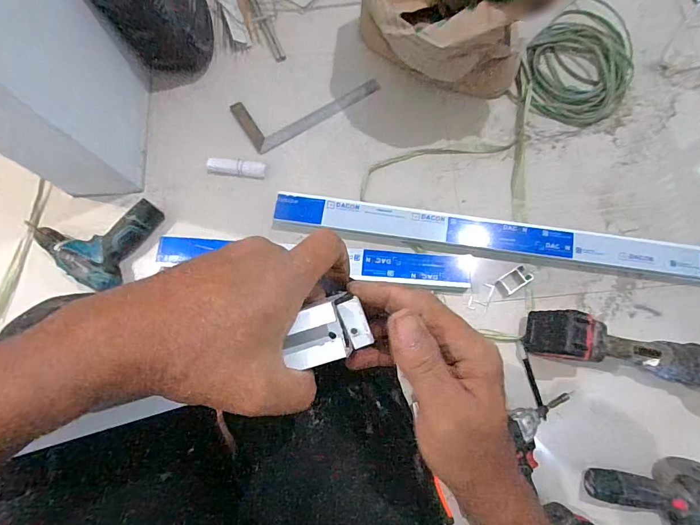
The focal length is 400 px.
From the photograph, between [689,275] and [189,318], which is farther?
[689,275]

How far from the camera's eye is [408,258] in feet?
2.38

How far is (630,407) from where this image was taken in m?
0.68

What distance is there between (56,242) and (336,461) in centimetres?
70.8

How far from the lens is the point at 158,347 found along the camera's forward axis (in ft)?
0.66

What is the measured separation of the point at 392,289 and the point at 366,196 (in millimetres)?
564

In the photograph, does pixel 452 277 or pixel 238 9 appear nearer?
pixel 452 277

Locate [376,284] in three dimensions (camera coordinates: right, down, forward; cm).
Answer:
(1.8, 1.4, 25.8)

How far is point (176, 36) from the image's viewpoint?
2.564 feet

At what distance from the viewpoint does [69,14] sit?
0.67 m

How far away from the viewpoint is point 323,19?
2.935ft

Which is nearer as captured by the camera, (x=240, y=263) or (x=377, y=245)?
(x=240, y=263)

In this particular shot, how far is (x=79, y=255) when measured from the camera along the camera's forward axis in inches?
30.74

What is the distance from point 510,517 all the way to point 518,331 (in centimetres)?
51.7

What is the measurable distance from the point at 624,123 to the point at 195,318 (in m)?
0.94

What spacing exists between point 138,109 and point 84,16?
17.3 centimetres

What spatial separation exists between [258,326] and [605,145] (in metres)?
0.85

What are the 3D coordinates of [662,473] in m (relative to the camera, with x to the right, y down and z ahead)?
(0.515, 0.347, 0.605)

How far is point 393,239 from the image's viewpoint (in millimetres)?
762

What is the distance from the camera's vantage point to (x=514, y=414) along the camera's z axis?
2.062ft

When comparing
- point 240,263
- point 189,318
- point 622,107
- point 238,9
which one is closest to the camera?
point 189,318

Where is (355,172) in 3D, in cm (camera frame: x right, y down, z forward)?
(1.5, -18.2, 80.8)

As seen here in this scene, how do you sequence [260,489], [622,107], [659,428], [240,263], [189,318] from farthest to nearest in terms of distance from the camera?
[622,107] > [659,428] > [260,489] > [240,263] > [189,318]
